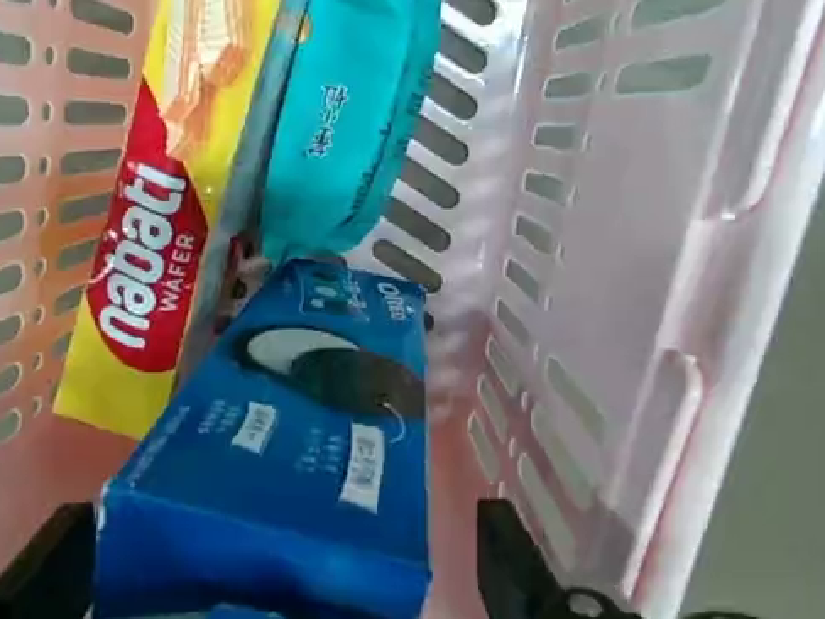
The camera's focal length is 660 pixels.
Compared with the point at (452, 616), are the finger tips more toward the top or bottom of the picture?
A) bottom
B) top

B

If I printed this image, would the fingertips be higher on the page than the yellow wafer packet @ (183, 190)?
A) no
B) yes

A

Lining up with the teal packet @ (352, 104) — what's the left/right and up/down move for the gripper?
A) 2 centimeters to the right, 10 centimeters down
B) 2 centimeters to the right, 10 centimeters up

B

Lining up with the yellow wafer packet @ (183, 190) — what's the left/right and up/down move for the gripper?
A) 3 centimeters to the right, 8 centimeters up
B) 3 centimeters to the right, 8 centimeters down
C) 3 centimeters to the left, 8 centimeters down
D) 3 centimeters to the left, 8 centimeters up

D

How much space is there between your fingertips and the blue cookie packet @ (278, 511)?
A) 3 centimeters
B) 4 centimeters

B

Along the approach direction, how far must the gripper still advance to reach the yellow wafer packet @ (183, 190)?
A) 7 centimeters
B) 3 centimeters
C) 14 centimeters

B

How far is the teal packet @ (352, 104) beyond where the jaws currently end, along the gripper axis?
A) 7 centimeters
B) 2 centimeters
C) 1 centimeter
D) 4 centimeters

A

